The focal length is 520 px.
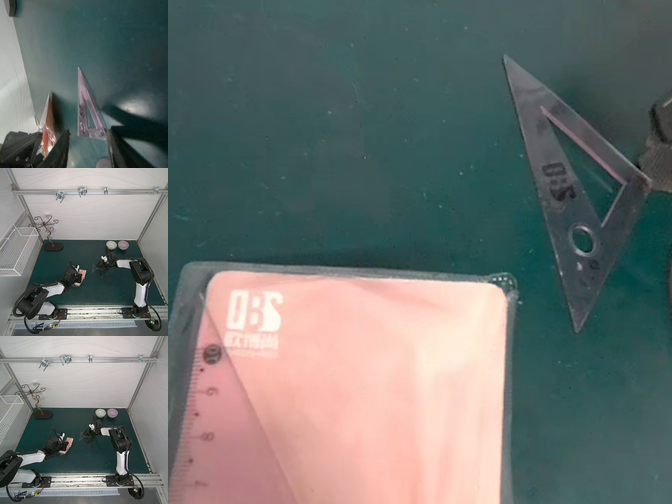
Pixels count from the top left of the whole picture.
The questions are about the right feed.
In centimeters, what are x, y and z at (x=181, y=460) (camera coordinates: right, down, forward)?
(-5.3, 4.4, 11.5)

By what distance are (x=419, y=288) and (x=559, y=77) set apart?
125 millimetres

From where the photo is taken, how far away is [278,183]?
0.157 metres

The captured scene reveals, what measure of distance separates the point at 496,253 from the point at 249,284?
0.267 feet

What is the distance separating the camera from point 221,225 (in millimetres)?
146

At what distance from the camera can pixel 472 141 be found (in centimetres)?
19.3

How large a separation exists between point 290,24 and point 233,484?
0.456ft

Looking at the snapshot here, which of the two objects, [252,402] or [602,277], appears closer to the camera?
[252,402]

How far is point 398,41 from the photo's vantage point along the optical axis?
200 mm

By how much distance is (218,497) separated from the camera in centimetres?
11.3

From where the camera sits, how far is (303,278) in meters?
0.140

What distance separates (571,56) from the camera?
0.236 meters

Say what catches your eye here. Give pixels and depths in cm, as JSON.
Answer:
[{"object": "triangle", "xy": [560, 193], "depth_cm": 19.9}]

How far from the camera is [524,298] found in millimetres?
173

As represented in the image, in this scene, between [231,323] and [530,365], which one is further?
[530,365]

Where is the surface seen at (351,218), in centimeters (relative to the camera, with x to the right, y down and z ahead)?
(-2.1, -0.9, 16.1)

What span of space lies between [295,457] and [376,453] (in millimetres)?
19

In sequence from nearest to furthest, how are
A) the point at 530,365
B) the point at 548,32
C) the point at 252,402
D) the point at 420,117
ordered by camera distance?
the point at 252,402 < the point at 530,365 < the point at 420,117 < the point at 548,32
